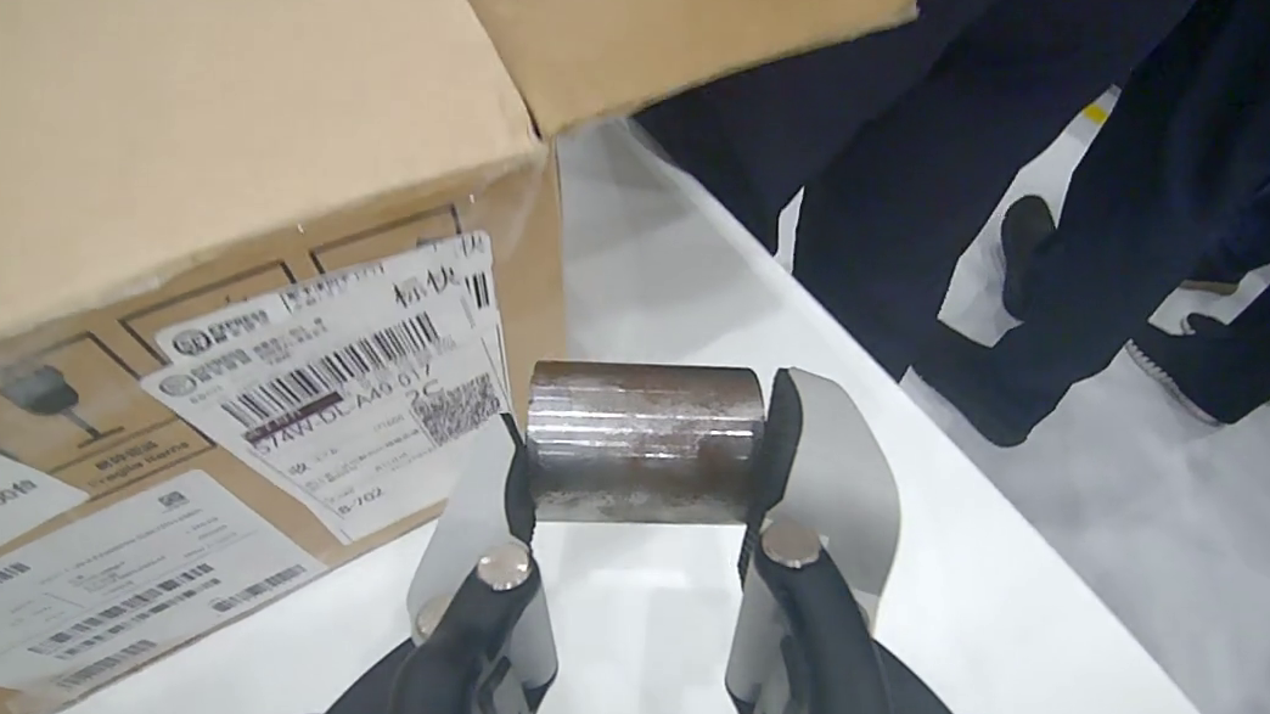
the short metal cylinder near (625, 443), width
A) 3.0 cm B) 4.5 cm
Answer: B)
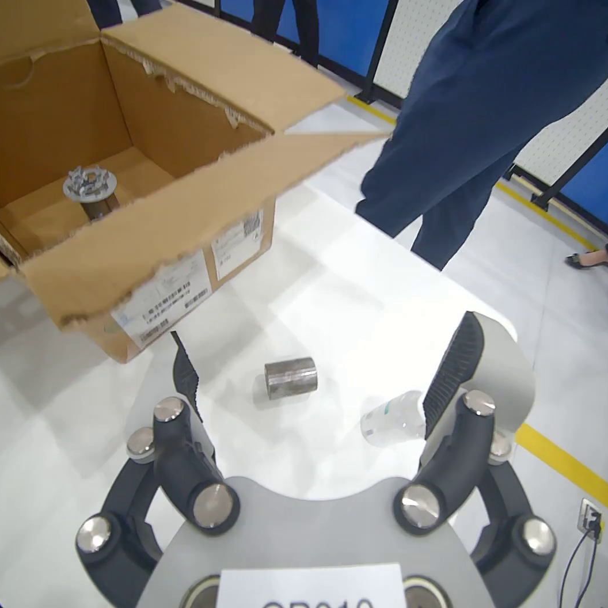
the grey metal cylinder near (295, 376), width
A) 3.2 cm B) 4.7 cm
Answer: A)
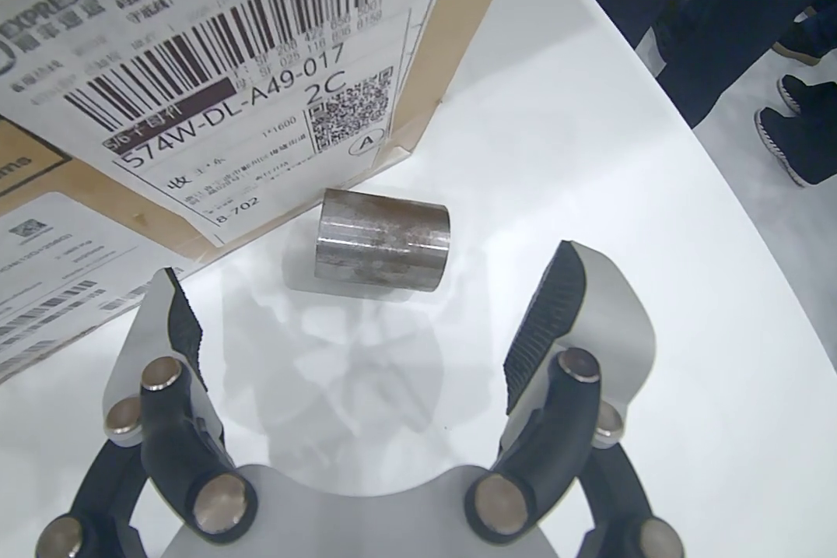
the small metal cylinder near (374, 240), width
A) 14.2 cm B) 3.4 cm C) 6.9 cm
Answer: B)
